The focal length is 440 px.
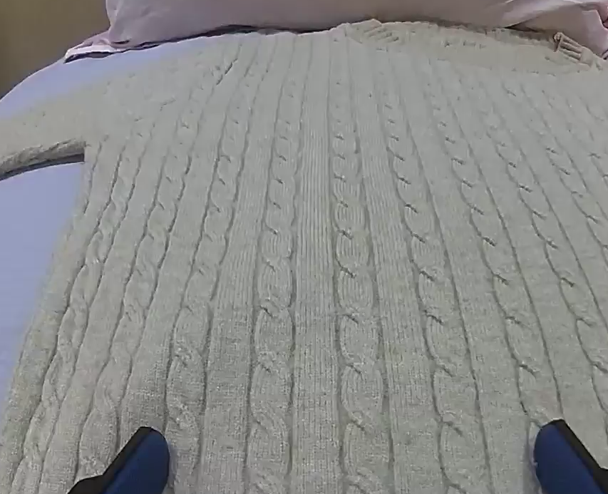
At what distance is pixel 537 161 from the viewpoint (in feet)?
0.59

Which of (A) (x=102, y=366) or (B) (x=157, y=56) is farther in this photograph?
(B) (x=157, y=56)

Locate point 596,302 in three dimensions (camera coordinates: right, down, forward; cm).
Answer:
(9.7, 1.6, 12.2)

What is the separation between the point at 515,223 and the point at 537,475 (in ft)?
0.31

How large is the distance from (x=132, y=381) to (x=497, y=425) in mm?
103

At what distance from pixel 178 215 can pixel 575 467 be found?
15.6 centimetres

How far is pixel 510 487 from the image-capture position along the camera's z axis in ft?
0.29

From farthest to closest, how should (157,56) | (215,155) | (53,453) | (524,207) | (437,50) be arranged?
1. (157,56)
2. (437,50)
3. (215,155)
4. (524,207)
5. (53,453)

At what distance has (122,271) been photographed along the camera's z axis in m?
0.15

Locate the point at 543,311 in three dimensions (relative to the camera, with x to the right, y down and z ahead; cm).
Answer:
(7.5, 1.9, 12.2)

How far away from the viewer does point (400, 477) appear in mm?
94

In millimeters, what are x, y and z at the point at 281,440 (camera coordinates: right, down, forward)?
(-7, 49, 104)

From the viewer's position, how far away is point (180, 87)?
10.63 inches

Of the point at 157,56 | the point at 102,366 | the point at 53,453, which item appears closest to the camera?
the point at 53,453

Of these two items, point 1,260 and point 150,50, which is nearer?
point 1,260

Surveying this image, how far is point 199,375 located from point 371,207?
0.287 feet

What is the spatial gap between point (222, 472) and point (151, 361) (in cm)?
4.1

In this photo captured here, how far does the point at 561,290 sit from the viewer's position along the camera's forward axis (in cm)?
12.7

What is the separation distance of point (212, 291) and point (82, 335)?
0.155ft

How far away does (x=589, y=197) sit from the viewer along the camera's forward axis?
161mm

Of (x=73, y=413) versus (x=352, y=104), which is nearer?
(x=73, y=413)

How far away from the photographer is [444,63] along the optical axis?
0.27 metres

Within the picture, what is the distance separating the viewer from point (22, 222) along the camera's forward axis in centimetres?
19.7
